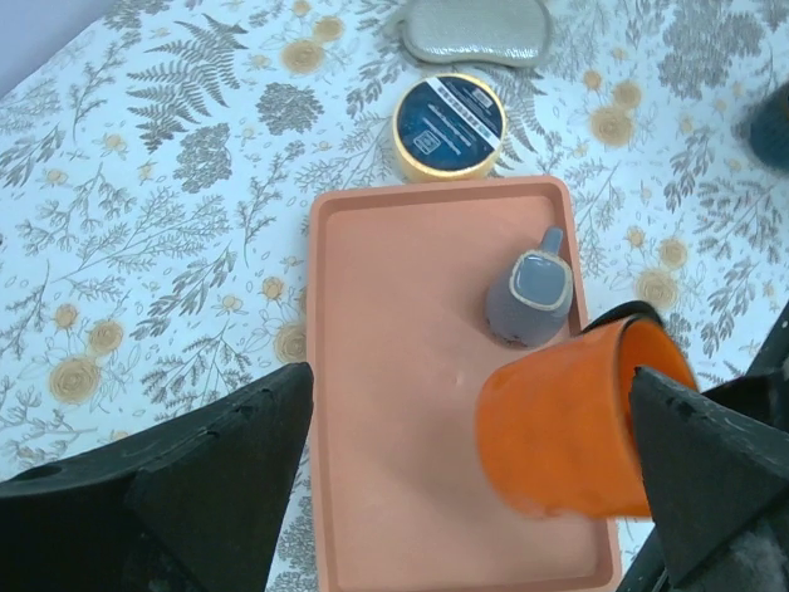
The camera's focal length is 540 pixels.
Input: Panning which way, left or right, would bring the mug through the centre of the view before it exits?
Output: right
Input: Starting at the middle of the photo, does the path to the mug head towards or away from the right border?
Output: towards
